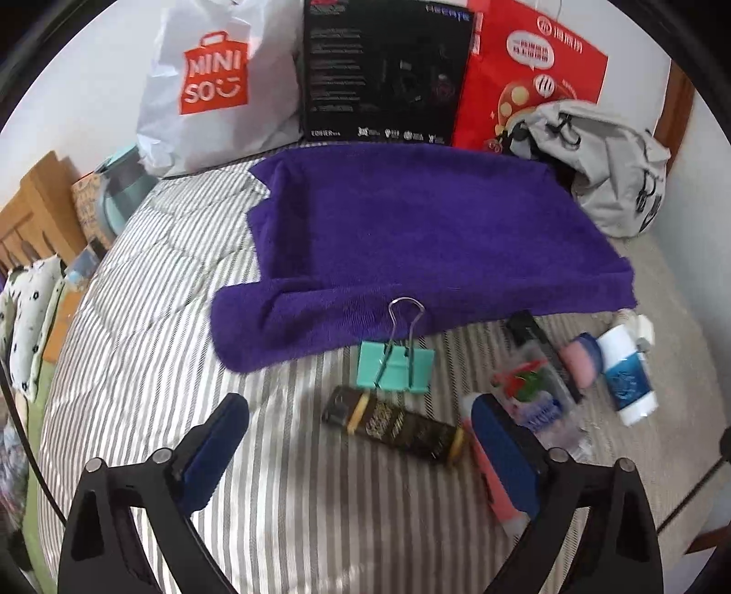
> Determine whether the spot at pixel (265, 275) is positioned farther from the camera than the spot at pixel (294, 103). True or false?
False
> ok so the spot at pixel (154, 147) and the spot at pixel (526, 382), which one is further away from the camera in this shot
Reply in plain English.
That would be the spot at pixel (154, 147).
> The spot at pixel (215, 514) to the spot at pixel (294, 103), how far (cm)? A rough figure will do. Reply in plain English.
Best guess: 43 cm.
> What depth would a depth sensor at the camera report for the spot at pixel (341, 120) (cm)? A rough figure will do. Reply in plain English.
The camera is 32 cm from the spot at pixel (341, 120).
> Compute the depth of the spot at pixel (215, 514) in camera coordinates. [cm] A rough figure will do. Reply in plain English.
The depth is 11 cm.
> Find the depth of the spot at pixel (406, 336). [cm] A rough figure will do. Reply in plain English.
Approximately 17 cm.
